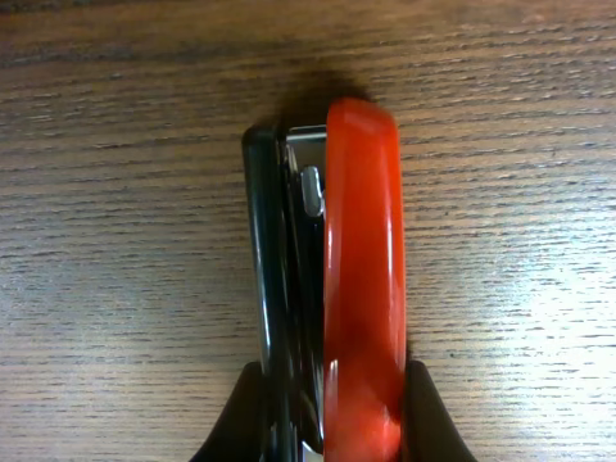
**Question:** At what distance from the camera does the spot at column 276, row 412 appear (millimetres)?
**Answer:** 76 millimetres

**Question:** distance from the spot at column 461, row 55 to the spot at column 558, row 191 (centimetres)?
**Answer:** 3.3 centimetres

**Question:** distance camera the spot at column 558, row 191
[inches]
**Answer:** 3.1 inches

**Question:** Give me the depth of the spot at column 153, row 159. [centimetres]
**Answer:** 8.6 centimetres

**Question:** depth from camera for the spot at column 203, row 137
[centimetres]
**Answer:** 8.2 centimetres

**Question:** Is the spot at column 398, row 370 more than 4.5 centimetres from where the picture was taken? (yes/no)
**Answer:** yes

